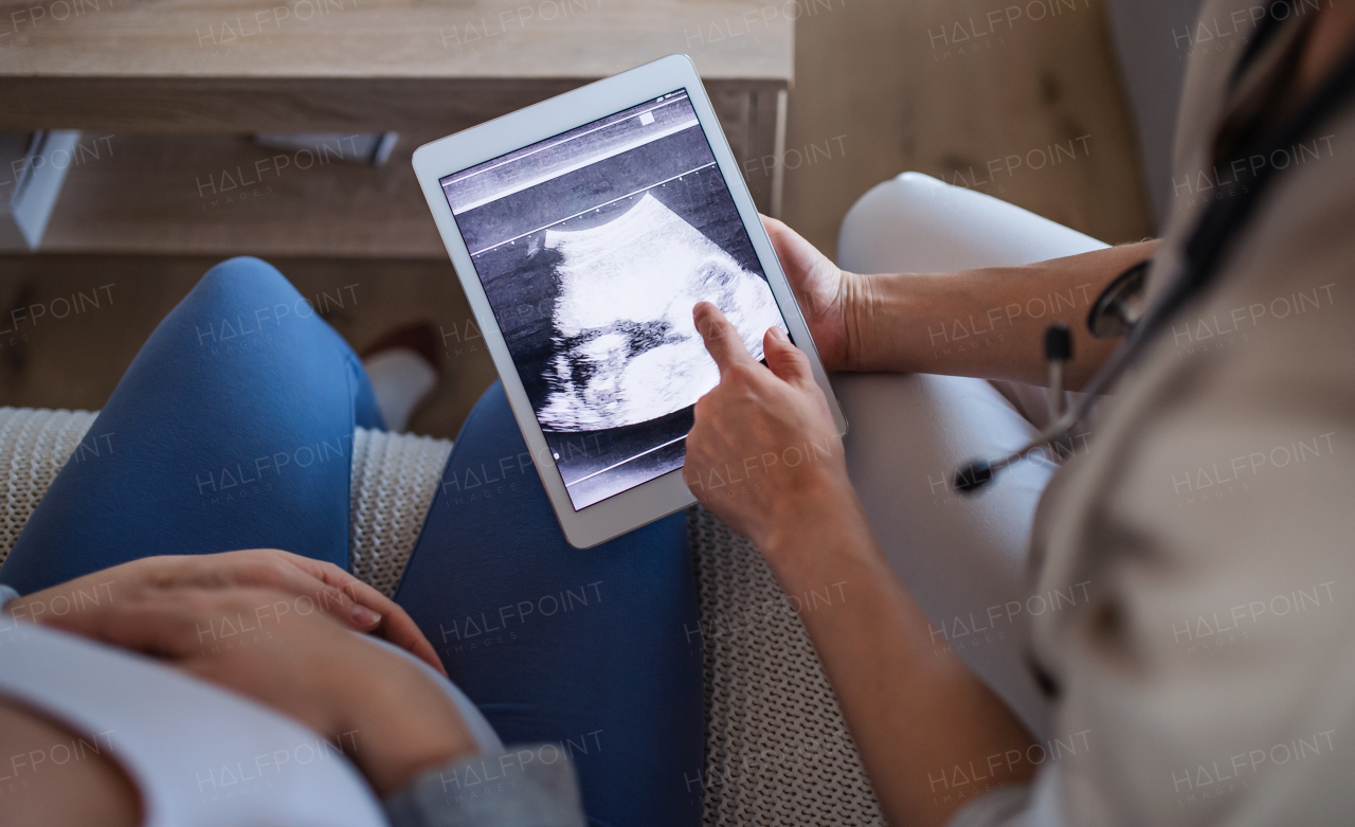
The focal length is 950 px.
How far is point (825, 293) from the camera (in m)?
0.564
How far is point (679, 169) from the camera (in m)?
0.543
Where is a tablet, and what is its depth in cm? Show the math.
Pixel: (609, 282)
Opposite edges: (593, 87), (625, 531)
Span in pixels = sqrt((625 - 593)^2 + (531 - 87)^2) = 445 px
Actual span ≈ 25.4 cm
Distance = focal length * actual span / span in pixels = 950 * 25.4 / 445 = 54.2 cm
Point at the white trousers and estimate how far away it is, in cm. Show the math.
Pixel: (954, 433)
Opposite edges: (925, 177), (1035, 734)
Span in pixels = sqrt((1035 - 925)^2 + (734 - 177)^2) = 568 px
Actual span ≈ 31.5 cm
Distance = focal length * actual span / span in pixels = 950 * 31.5 / 568 = 52.7 cm
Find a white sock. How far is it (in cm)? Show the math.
Pixel: (398, 383)
Opposite edges: (397, 431), (400, 347)
Span in pixels = sqrt((400 - 397)^2 + (431 - 347)^2) = 84 px
Actual span ≈ 8.1 cm
Distance = focal length * actual span / span in pixels = 950 * 8.1 / 84 = 91.6 cm
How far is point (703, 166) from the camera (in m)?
0.545
